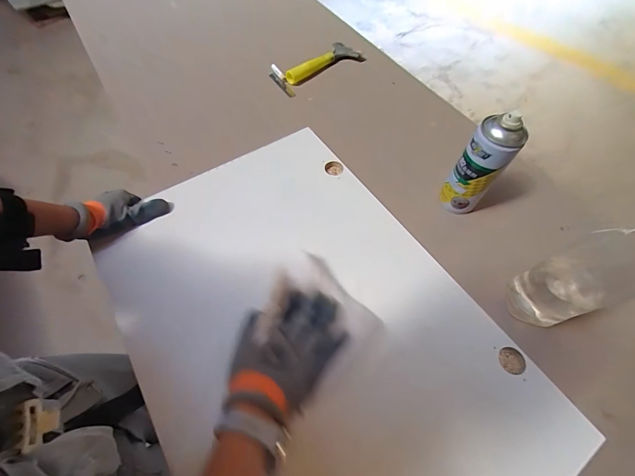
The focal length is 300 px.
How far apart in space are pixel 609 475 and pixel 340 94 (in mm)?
1773

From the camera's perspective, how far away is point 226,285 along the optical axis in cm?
45.2

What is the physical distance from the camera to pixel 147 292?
17.19 inches

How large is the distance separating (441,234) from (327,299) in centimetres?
29.6

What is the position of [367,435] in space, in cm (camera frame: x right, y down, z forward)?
(6.2, 24.7, 37.8)

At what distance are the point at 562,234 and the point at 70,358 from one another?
866 mm

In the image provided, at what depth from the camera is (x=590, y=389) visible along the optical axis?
50.00 inches

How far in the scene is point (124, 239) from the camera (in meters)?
0.472

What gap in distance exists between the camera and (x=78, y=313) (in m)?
1.428

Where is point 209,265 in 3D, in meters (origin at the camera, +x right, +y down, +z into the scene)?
(-0.169, 0.043, 0.475)

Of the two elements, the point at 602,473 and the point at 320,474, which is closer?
the point at 320,474

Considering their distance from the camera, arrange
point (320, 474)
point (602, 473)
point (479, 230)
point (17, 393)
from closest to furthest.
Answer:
1. point (17, 393)
2. point (320, 474)
3. point (479, 230)
4. point (602, 473)

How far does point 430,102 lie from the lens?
26.04 inches

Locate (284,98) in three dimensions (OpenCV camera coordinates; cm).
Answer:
(-9.0, -38.4, 83.2)

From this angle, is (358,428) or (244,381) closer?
(244,381)

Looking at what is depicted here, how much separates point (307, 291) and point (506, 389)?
0.925 feet

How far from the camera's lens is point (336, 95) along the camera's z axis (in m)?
0.846

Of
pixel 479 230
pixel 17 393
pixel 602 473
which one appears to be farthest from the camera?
pixel 602 473

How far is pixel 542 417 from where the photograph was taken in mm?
366

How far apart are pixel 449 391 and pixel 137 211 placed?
1.720ft

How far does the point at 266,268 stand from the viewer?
18.01 inches

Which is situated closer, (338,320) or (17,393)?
(17,393)

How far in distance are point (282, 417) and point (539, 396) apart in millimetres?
320
